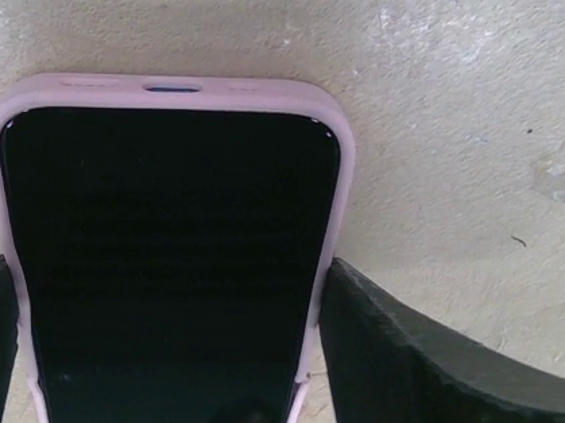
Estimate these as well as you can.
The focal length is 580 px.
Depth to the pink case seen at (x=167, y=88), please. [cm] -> 11.1 centimetres
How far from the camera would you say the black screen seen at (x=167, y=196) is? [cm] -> 11.9 centimetres
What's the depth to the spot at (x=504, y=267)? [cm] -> 16.0 centimetres
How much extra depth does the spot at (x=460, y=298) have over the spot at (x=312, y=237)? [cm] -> 3.5 centimetres
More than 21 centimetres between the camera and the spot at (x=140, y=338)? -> Nope
